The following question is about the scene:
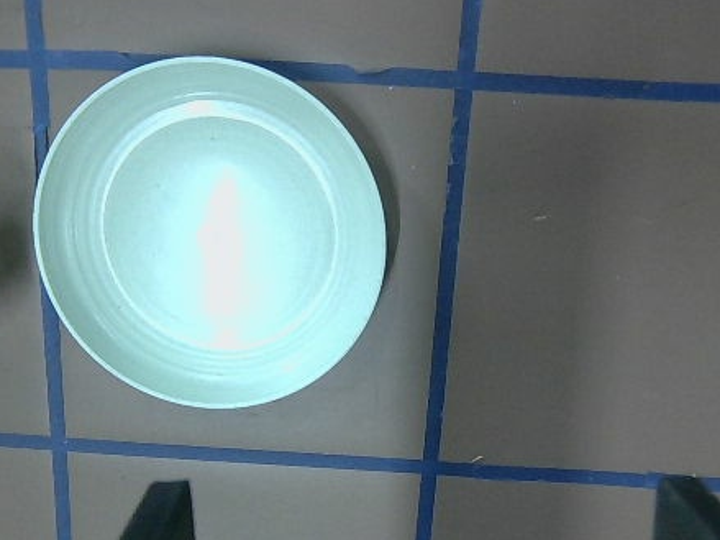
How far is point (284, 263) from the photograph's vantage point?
1.487ft

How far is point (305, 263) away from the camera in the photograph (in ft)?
1.484

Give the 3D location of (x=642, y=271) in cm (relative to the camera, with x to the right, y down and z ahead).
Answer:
(16.6, 0.1, 45.0)

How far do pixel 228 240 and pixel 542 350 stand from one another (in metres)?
0.199

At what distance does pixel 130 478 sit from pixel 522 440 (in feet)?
0.837

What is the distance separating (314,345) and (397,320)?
0.053 metres

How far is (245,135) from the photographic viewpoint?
437 mm

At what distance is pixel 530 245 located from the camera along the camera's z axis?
0.450m

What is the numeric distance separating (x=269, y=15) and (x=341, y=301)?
0.163 meters

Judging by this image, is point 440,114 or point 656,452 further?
point 656,452

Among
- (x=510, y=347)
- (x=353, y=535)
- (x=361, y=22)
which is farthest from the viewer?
(x=353, y=535)

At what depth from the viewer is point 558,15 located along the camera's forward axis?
0.420m

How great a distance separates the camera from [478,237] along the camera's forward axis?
1.476 ft

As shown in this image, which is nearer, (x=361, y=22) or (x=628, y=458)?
(x=361, y=22)

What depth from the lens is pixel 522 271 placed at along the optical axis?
1.488 feet

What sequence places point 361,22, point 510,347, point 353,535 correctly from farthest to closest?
point 353,535
point 510,347
point 361,22

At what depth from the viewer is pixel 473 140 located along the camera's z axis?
1.435 ft

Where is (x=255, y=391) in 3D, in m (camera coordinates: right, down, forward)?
(-0.063, 0.073, 0.459)

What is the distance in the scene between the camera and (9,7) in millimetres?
432

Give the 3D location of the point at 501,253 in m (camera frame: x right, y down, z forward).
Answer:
(0.083, -0.009, 0.451)

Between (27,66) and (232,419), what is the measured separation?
9.40 inches

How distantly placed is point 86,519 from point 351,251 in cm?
25.9

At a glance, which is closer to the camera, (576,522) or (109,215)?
(109,215)
